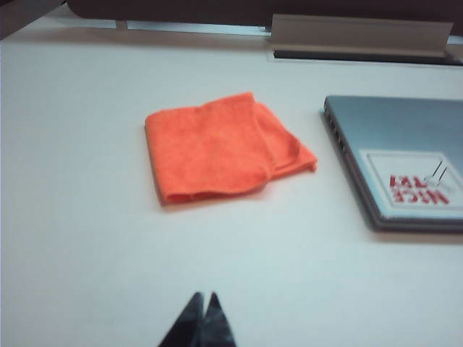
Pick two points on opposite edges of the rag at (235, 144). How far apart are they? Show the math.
True size ≈ 16.2 cm
Edge pixels: (151, 163), (291, 133)
Size in pixels = √((291 − 151)² + (163 − 133)²) = 143 px
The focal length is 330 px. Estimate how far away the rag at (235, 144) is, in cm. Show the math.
Depth = focal length × true size ÷ size in pixels = 330 × 16.2 ÷ 143 = 37.4 cm
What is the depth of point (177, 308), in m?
0.224
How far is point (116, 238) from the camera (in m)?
0.268
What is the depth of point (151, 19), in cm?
70.6
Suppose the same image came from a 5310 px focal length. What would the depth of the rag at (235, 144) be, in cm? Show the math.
Depth = focal length × true size ÷ size in pixels = 5310 × 16.2 ÷ 143 = 601.6 cm
